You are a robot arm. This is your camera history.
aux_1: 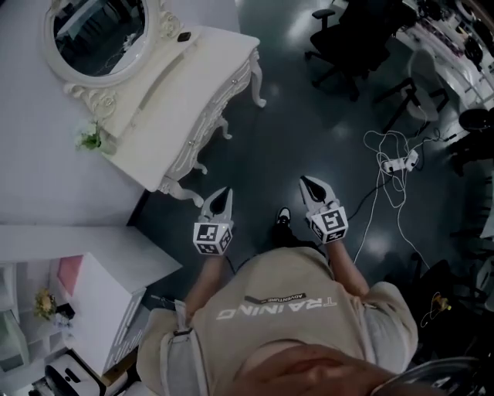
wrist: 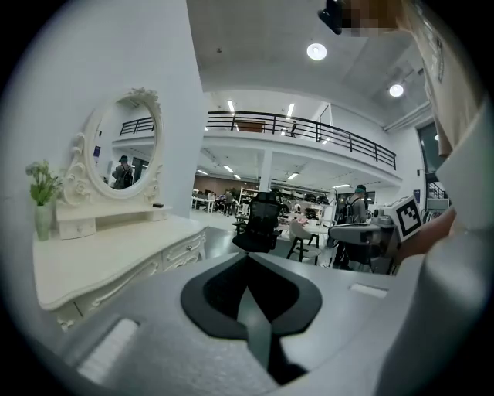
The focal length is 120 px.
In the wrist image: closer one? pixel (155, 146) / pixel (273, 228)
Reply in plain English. Pixel (155, 146) is closer to the camera.
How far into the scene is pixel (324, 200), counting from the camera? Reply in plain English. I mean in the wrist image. Pixel (324, 200) sits about 3.04 m away.
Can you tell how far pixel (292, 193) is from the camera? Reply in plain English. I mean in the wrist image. Somewhere near 3.09 m.
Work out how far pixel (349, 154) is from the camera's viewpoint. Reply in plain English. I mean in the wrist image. 2.77 m from the camera.
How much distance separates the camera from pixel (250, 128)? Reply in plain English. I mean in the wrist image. Close to 3.24 m.
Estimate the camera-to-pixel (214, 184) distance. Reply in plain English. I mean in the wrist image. The camera is 5.65 m from pixel (214, 184).
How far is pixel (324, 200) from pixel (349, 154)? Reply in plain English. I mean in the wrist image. Roughly 1.66 m.
